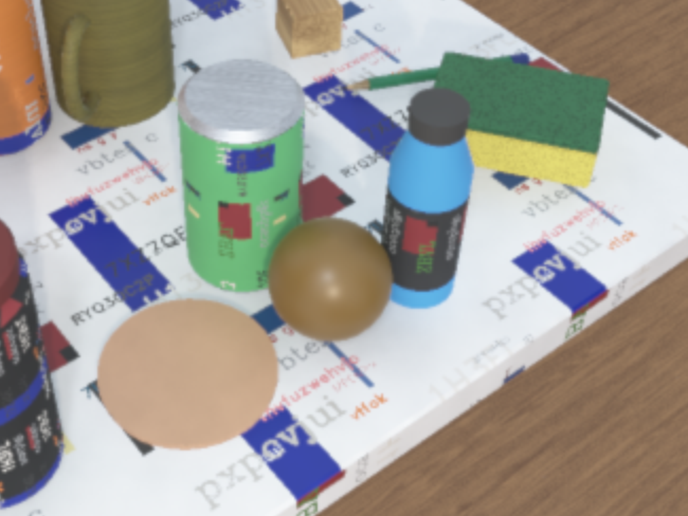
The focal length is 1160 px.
**Tell me how far into the scene the mug near (106, 22) sits, measured from the camera. Roughly is fine. Don't use digits.**
sixty-nine centimetres

**Tell me how far into the scene the ball near (329, 280) sits, measured from the camera. Roughly is fine. Don't use digits.**
fifty-nine centimetres

**Tell me how far into the scene pixel (553, 379) sits, measured from the camera. Roughly is fine. Don't use digits.**
one hundred seventy-nine centimetres

**Tell me how far into the scene pixel (479, 108) sits, measured from the camera. Roughly is fine. Don't use digits.**
seventy-two centimetres

